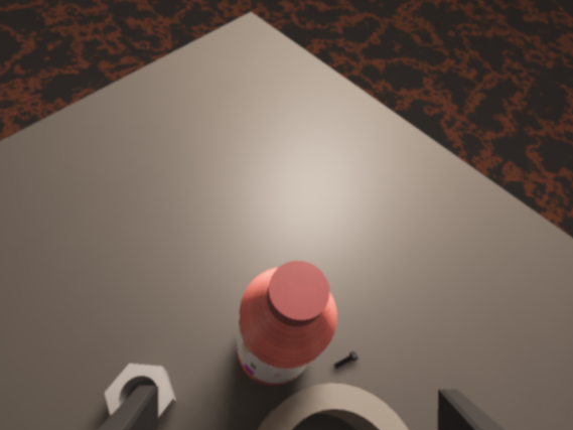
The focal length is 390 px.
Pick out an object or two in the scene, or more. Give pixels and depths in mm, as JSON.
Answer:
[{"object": "bolt", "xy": [346, 360], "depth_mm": 300}, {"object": "nut", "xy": [138, 376], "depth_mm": 263}, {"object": "bottle", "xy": [284, 322], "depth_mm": 191}]

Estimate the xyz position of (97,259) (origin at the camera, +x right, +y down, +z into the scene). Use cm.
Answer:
(-15.6, 3.7, 32.0)

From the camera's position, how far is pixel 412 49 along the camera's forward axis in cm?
193.7

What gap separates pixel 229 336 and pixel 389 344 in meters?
0.13

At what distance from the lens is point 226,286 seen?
12.70 inches

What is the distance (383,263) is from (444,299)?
6.0 cm

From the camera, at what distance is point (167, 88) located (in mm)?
426

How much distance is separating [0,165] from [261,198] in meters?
0.24

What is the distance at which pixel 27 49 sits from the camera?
1.62 meters

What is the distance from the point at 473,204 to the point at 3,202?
0.44m

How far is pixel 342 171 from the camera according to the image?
398 mm

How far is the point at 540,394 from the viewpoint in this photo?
0.31m

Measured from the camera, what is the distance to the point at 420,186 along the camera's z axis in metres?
0.40

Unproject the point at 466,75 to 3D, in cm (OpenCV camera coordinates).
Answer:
(86.3, -67.0, 189.1)

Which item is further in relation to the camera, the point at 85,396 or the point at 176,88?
the point at 176,88

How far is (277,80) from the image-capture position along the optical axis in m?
0.45

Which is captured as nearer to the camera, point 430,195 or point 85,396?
point 85,396
